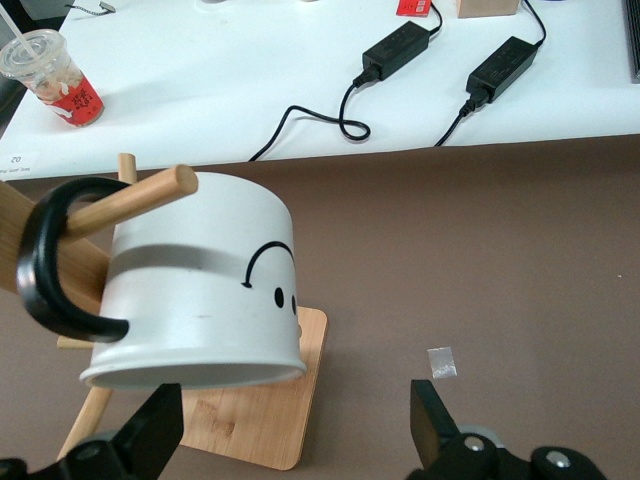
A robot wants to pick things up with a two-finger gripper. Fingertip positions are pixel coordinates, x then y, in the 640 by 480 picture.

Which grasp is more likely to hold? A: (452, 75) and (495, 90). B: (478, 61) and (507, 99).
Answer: B

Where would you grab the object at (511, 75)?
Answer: [[470, 66], [518, 92]]

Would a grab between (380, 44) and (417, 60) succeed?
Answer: Yes

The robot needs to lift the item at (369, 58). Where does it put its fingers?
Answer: [[355, 64], [406, 70]]

